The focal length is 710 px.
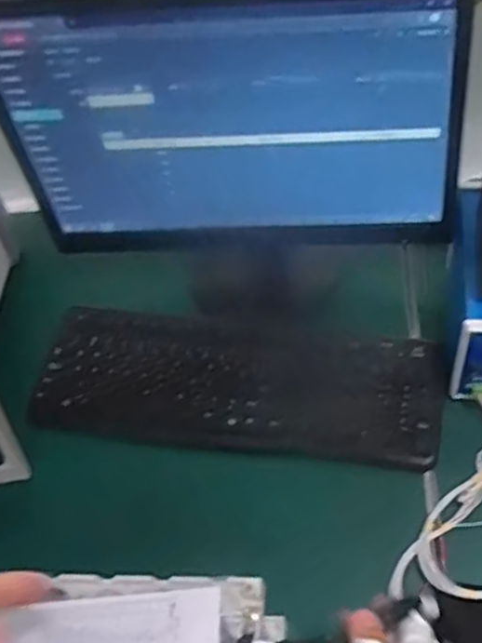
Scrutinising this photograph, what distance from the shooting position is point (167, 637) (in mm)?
490

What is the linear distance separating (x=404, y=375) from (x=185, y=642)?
36.0cm

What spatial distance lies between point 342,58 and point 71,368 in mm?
439

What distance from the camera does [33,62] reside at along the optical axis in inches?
26.64

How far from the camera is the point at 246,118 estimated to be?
681mm

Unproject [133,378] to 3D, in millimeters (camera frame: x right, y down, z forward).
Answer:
(-115, 63, 788)

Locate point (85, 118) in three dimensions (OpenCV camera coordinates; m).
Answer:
(-0.145, -0.191, 0.707)

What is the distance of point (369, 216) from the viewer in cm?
74.7

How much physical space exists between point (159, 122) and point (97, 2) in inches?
4.31

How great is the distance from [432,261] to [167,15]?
0.365 metres

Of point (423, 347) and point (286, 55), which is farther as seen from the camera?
point (423, 347)

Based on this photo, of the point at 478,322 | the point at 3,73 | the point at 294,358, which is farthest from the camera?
the point at 294,358

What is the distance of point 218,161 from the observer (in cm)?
73.1

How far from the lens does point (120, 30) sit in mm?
652

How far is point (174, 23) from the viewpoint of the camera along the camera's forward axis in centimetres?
62.5

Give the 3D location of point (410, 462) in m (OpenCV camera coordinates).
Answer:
(0.170, 0.142, 0.684)

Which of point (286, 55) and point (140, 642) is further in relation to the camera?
point (286, 55)

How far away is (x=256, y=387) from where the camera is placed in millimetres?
749

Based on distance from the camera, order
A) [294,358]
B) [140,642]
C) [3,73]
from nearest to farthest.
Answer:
[140,642], [3,73], [294,358]

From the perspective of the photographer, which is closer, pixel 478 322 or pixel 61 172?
pixel 478 322

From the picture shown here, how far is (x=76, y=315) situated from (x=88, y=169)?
181 mm

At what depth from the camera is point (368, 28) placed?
1.940 ft

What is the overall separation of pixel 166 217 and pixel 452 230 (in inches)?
12.16
